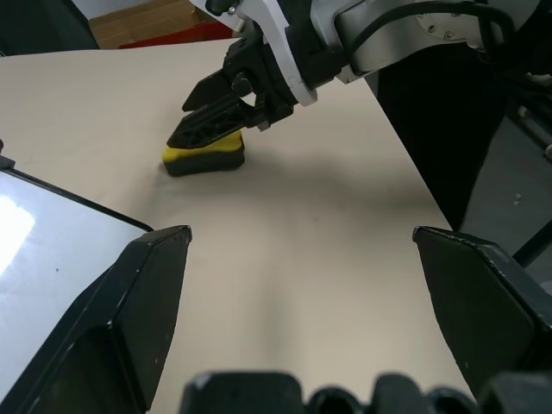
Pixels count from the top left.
Question: From this vantage point, how far off is the spot at (473,15), in centimeters? Digits only.
Answer: 20.2

Question: Compute the norm of the vector from the spot at (473,15) to the spot at (398,190). (in centimeters) Digits only.
Answer: 13.3

Question: Can you tell how far the spot at (347,214) is from the camera, in centimeters? Digits only.
Answer: 27.2

Question: Camera-to-spot at (523,276) range, in centimeters? Digits only.
Answer: 6.7

Question: Compute the norm of the vector from the spot at (266,28) to the spot at (461,290). (in centimeters) Digits only.
Answer: 19.6

Question: How far does the spot at (127,399) sit from the spot at (523,276), in centimeters? Digits only.
Answer: 8.2

